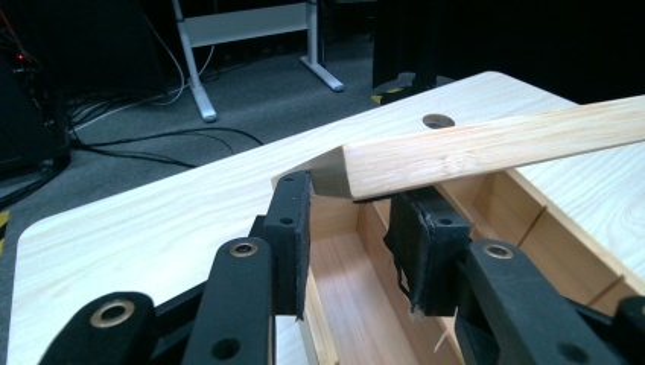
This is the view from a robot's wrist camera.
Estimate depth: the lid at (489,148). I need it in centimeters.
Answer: 7.8
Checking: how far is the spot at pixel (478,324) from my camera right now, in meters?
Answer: 0.070
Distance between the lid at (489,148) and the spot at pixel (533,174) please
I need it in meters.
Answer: 0.424
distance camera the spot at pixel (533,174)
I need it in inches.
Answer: 16.9
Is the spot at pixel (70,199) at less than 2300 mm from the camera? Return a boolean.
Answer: True
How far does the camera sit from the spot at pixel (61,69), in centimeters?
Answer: 176.8
